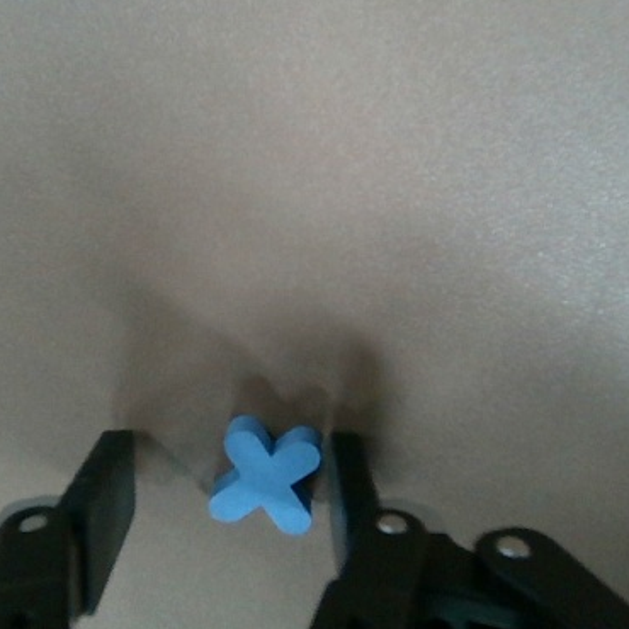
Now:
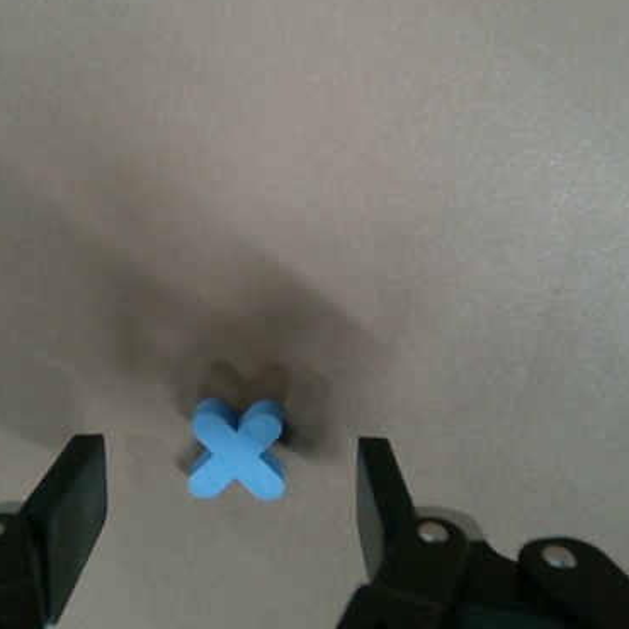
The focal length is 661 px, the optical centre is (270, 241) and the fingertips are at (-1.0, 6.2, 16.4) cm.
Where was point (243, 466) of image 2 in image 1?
[271, 492]
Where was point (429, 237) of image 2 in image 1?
[455, 243]
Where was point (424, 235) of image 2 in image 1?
[450, 241]
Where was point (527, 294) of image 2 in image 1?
[565, 307]
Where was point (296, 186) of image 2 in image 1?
[312, 188]
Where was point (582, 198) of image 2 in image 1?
[625, 201]
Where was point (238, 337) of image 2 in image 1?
[259, 353]
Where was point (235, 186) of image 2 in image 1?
[246, 188]
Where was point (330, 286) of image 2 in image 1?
[348, 296]
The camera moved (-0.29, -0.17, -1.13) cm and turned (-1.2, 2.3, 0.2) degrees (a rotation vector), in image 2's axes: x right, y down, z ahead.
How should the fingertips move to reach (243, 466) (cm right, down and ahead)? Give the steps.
In image 1: (271, 492)
Lens distortion: small
Corrected for the turn = (271, 492) rotated by (1.2, -2.3, -0.2) degrees = (245, 476)
Shift in y = 476 - 466 = 10 px
Pixels from centre = 476 - 241 = 235 px
Depth = (focal length * move down - pixels from centre * move ahead) / shift = (661 * (-0.17) - 235 * (-1.13)) / 10 = (-112.37 - (-265.55)) / 10 = 153.18 / 10 = 15.3 cm
Right of the camera = (x - centre x) * depth / focal length = (243 - 270) * 15.3 / 661 = -0.6 cm
Down from the camera = (y - centre y) * depth / focal length = (466 - 241) * 15.3 / 661 = 5.2 cm
Offset = (right, down, depth) - fingertips = (-0.6, 5.2, 15.3) - (-1.0, 6.2, 16.4) = (0.4, -1.0, -1.1) cm
Is that point where the fingertips would close? maybe
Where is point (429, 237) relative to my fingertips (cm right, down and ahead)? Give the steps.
In image 1: (455, 243)
Lens distortion: small
Corrected for the turn = (455, 243) rotated by (1.2, -2.3, -0.2) degrees = (427, 229)
Shift in y = 229 - 237 = -8 px, too small to triangulate
Estimated depth ≈ 15.5 cm
Right of the camera = (x - centre x) * depth / focal length = (429 - 270) * 15.5 / 661 = 3.7 cm
Down from the camera = (y - centre y) * depth / focal length = (237 - 241) * 15.5 / 661 = -0.1 cm
Offset = (right, down, depth) - fingertips = (3.7, -0.1, 15.5) - (-1.0, 6.2, 16.4) = (4.7, -6.3, -0.9) cm
Is that point where the fingertips would close? no
